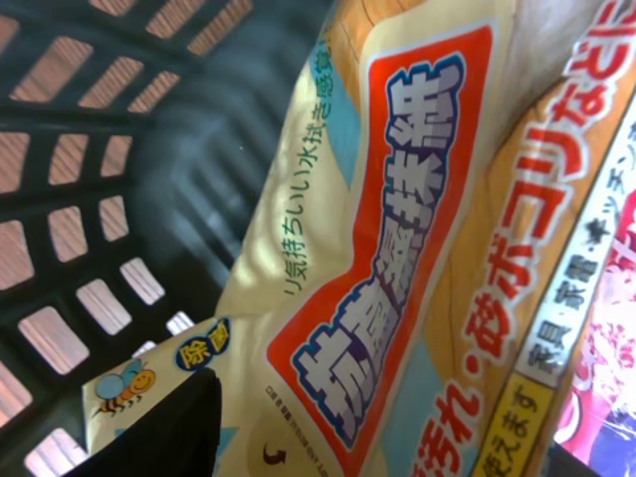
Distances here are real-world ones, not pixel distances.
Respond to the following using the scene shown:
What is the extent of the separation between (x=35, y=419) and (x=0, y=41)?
9.6 cm

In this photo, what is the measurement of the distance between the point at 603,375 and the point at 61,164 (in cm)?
16.4

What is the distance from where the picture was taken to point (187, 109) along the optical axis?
17.3 centimetres

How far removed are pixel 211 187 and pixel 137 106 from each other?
0.156 feet

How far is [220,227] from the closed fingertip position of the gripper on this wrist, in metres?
0.116

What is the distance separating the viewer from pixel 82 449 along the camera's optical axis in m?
0.124

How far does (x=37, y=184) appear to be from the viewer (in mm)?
136

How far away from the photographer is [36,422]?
0.390 feet

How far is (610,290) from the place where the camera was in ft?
0.313

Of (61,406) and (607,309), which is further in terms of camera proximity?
(61,406)

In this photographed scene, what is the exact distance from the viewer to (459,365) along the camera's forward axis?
0.063m

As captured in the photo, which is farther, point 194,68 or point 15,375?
point 194,68

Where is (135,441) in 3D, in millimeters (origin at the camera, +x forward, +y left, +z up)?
(62, 26, -29)

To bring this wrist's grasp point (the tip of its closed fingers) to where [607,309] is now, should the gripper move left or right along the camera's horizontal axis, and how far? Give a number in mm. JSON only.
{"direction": "right", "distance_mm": 64}

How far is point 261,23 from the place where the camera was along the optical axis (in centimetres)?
16.0

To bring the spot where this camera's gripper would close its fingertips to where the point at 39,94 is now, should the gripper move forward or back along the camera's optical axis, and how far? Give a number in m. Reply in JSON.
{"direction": "forward", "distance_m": 0.020}

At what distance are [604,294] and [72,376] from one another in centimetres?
14.9

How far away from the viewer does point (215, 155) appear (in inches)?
7.34

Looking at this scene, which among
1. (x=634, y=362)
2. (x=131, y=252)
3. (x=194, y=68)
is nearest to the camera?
(x=634, y=362)

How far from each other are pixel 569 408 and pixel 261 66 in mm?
154

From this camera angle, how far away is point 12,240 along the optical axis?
0.131m

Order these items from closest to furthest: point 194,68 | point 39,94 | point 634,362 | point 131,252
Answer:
point 634,362 → point 39,94 → point 194,68 → point 131,252

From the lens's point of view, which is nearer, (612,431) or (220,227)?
(612,431)

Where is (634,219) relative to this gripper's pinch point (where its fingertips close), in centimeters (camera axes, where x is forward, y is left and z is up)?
(0.3, -7.3, 3.9)

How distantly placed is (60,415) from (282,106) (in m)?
0.133

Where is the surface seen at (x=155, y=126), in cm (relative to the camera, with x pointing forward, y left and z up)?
(17.0, 6.4, 4.4)

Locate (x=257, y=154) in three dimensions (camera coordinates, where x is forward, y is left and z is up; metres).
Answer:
(0.184, 0.026, 0.036)
